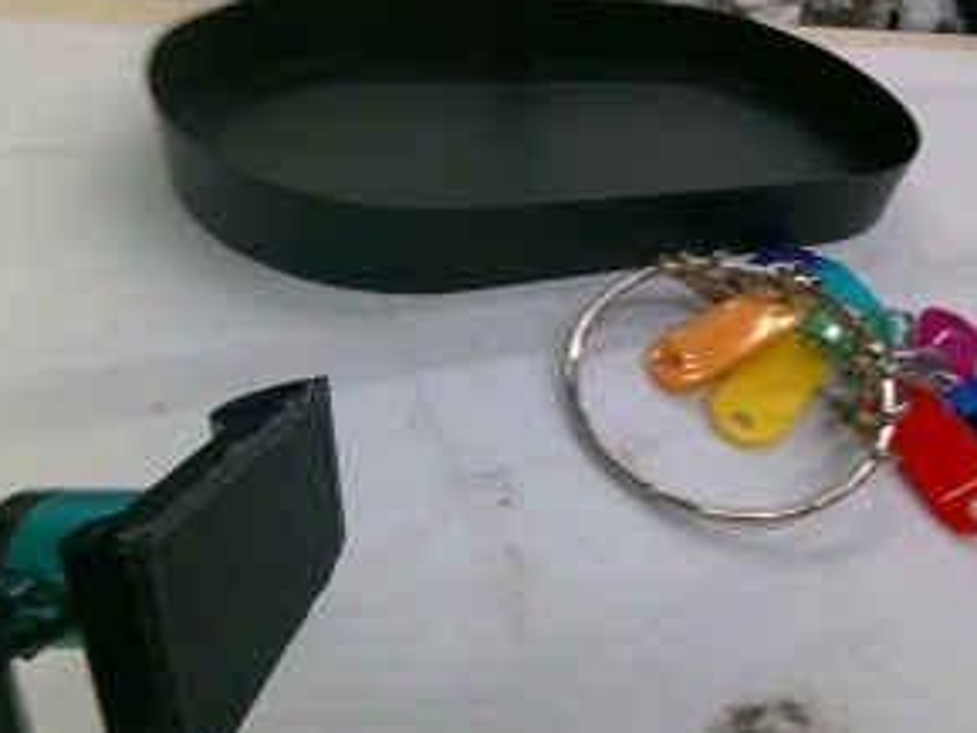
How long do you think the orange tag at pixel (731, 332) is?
Roughly 4.7 cm at its longest.
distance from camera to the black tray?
Estimated at 28.1 cm.
